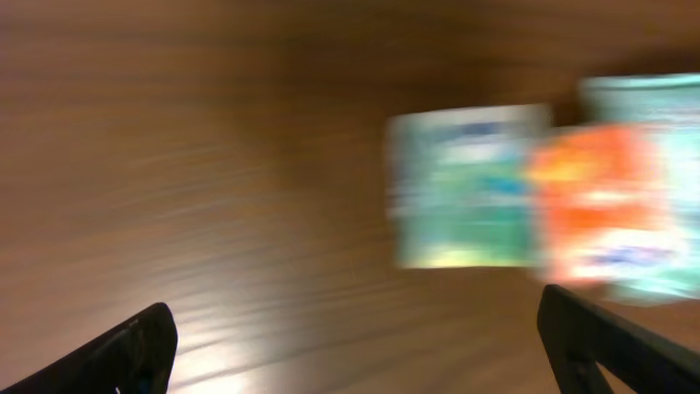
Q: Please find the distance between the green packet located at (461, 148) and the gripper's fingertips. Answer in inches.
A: My estimate: 4.7 inches.
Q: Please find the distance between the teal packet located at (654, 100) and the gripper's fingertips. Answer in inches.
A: My estimate: 8.2 inches.
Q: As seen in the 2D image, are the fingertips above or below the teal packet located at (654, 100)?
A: In the 2D image, the fingertips are below the teal packet located at (654, 100).
